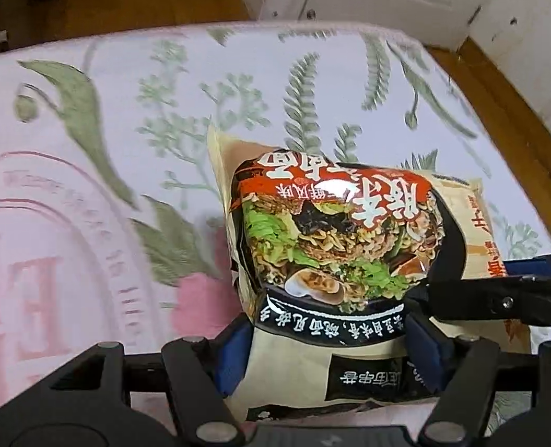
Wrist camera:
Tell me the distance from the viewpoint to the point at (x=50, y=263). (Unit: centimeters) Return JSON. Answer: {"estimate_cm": 24.6}
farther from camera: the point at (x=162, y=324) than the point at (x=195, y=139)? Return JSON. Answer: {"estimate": false}
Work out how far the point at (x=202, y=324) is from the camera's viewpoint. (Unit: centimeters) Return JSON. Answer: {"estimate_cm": 24.9}
